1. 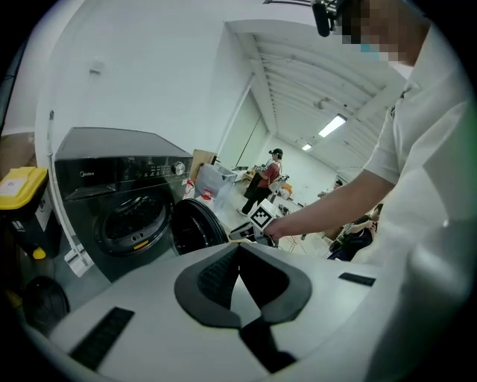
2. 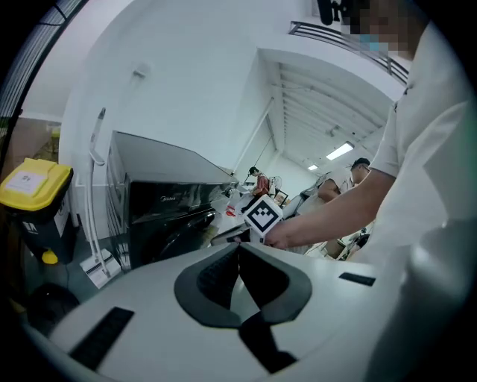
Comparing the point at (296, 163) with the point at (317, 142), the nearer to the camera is the point at (317, 142).
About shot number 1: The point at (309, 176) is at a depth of 4.78 metres.
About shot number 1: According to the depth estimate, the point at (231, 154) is 3.05 metres from the camera.
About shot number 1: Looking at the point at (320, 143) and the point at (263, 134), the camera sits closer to the point at (320, 143).
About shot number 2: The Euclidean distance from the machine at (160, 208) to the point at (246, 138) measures 2.10 metres.
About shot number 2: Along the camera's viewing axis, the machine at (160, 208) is 0.28 metres out.
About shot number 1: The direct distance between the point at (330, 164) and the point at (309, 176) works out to 1.11 metres.
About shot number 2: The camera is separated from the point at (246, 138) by 2.06 metres.
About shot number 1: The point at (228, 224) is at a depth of 2.00 metres.
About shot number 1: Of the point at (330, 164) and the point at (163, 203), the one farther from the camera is the point at (330, 164).
